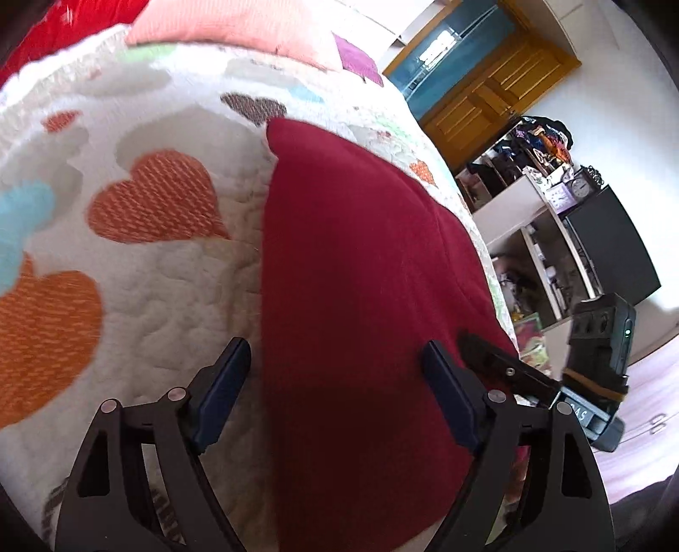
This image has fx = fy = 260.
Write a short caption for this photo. Gripper over dark red fabric on a bed
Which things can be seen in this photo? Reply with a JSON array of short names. ["bed", "quilt", "dark red cloth", "pillow", "gripper jaws", "door", "television", "shelves", "black device"]
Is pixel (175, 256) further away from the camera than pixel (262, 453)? yep
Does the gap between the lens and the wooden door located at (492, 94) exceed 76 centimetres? yep
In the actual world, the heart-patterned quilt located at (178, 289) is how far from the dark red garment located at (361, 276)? It comes to 10.0 centimetres.
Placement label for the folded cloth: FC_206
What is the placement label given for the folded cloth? The placement label is FC_206.
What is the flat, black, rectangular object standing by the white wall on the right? It looks like a television or monitor screen.
